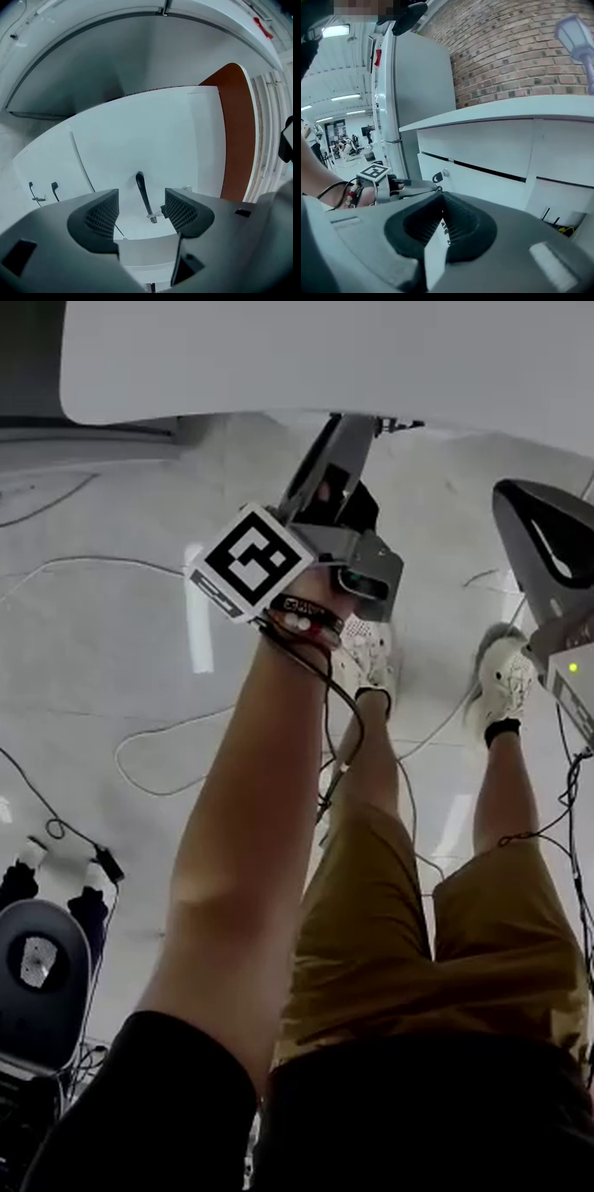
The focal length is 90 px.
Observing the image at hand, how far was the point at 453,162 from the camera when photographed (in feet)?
0.739

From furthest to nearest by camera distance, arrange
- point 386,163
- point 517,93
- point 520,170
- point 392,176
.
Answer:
point 386,163
point 517,93
point 392,176
point 520,170

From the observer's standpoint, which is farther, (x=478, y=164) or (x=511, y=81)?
(x=511, y=81)

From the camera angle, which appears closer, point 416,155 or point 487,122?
point 487,122

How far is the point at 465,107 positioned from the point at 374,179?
0.840m

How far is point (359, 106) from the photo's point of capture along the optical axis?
14.666ft

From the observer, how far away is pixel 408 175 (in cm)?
53.7

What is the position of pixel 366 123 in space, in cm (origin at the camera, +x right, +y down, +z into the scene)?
(-625.6, -180.6, 555.1)

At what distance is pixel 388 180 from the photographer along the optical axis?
0.181 metres

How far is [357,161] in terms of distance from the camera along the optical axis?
2.631 meters

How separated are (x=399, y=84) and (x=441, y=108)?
337 millimetres

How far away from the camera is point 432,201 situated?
0.255 feet

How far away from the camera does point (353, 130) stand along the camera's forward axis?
4785 mm

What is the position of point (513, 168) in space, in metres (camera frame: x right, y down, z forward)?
(0.100, 0.033, 0.123)

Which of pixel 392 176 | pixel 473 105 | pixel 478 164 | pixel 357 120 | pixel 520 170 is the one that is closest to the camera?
pixel 520 170

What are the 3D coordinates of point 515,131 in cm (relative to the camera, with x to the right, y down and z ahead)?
(9.2, -2.0, 11.1)

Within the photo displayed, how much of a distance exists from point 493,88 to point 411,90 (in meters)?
0.571

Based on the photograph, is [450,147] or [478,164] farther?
[450,147]

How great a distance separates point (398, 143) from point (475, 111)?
19.56 inches

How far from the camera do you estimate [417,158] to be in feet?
1.879

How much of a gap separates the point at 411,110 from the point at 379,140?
615 millimetres

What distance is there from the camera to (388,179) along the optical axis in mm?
182

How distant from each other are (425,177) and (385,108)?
0.462 meters
